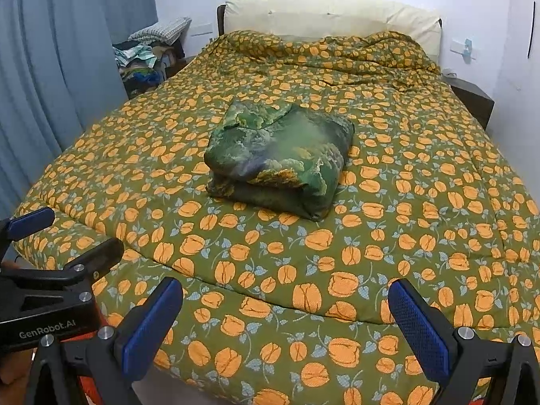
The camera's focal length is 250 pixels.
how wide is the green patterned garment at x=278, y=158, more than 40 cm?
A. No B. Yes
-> A.
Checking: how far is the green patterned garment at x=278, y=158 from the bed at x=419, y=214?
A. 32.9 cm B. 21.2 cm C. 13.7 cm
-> A.
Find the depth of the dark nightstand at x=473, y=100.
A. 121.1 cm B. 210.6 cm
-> A.
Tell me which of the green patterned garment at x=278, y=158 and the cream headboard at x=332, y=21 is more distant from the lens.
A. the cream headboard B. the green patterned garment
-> A.
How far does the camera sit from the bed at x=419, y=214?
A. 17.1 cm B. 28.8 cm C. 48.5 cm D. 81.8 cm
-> C.
